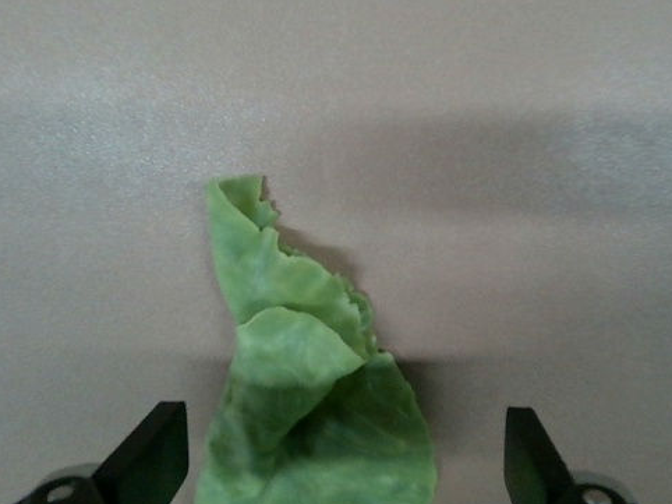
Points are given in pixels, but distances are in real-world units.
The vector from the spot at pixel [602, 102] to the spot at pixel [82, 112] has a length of 15.9 centimetres.
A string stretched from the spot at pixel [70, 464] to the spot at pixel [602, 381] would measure 17.9 centimetres.
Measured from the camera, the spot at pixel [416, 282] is 17.0 centimetres away.
